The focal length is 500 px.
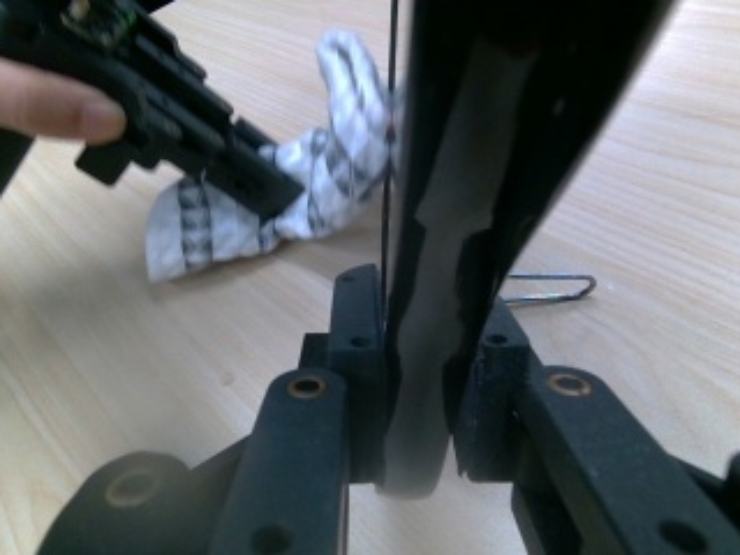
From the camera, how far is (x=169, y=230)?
227 millimetres

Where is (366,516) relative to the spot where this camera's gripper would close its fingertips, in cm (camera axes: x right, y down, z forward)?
(-0.8, 7.2, 5.2)

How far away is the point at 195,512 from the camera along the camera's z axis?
0.185ft

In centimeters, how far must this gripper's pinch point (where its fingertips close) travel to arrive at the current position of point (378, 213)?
14.4

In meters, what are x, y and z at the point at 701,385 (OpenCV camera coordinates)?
(0.114, 0.037, 0.174)

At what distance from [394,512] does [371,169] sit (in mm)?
130

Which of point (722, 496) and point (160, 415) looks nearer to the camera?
point (722, 496)

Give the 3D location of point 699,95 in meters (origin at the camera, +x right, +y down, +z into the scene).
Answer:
(0.176, -0.097, 0.269)

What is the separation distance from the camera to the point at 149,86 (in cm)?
20.0

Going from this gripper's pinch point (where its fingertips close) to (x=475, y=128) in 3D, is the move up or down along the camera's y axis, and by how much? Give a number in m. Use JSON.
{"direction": "up", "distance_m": 0.020}

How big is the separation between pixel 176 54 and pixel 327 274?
4.86 inches

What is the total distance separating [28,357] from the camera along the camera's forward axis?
9.18 inches

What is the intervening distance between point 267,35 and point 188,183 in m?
0.235

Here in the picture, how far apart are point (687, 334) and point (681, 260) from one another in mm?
36

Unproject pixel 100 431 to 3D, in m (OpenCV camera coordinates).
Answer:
(-0.109, 0.062, 0.201)

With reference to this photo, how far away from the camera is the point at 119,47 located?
19.7 centimetres

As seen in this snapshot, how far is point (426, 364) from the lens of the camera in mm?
74

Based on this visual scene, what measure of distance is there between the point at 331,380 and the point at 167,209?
18.5 cm

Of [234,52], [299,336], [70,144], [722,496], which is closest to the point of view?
[722,496]

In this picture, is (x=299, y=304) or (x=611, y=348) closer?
(x=611, y=348)

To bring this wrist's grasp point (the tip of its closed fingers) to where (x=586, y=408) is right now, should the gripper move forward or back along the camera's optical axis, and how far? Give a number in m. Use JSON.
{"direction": "back", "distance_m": 0.045}

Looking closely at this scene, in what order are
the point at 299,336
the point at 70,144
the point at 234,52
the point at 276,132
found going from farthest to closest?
the point at 234,52
the point at 70,144
the point at 276,132
the point at 299,336

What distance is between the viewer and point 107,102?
0.185 meters

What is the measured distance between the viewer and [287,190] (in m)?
0.226

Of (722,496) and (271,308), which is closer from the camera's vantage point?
(722,496)

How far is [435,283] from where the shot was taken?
63 millimetres
